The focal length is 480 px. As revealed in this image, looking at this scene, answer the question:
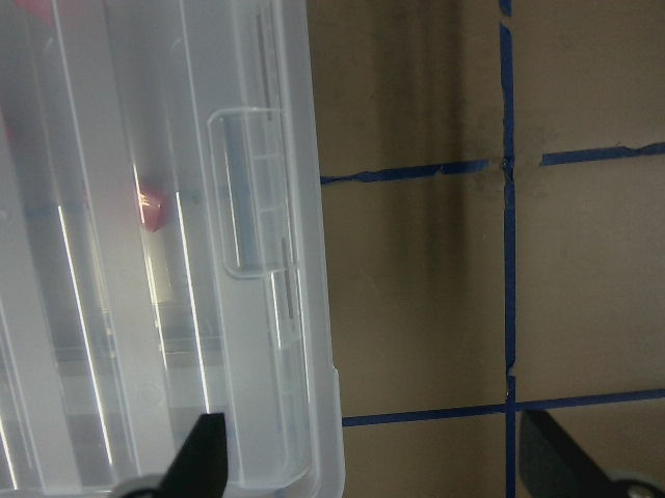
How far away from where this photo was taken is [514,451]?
1.591 ft

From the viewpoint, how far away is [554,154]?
41.8cm

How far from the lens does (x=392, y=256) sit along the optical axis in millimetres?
438

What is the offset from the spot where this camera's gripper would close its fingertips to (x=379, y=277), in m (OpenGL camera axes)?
(0.027, 0.031, -0.283)

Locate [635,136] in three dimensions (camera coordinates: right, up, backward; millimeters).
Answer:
(257, 95, -415)

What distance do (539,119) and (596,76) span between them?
0.190 ft

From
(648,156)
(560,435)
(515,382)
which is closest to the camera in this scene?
(560,435)

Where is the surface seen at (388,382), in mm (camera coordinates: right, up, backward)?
(48, -133, -466)

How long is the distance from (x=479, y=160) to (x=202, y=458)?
361 mm

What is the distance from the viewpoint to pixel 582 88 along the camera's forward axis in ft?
1.332

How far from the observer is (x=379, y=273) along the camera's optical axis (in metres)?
0.442

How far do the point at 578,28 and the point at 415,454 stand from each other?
0.419 m

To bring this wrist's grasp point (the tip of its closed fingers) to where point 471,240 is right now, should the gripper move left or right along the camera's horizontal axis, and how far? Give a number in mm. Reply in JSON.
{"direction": "right", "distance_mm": 109}

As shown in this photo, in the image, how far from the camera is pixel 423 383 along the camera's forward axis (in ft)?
1.532

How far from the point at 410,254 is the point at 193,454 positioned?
13.27 inches

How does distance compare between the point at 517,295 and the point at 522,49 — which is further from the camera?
the point at 517,295

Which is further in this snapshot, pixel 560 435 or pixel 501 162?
pixel 501 162

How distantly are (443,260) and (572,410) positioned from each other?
0.205 meters

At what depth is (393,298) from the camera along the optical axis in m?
0.447

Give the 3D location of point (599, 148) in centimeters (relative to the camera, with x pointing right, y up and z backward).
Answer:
(22.6, 8.5, -41.7)

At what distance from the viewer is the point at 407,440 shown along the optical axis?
48.1cm

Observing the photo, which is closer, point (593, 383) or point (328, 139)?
point (328, 139)

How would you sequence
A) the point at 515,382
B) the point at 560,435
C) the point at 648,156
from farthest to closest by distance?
the point at 515,382 → the point at 648,156 → the point at 560,435

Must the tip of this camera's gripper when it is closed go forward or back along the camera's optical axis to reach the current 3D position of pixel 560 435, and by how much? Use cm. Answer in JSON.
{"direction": "back", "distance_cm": 3.2}

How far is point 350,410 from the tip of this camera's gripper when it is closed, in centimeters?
33.0

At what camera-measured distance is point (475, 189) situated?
425mm

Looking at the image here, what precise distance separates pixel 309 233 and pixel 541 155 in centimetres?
27.2
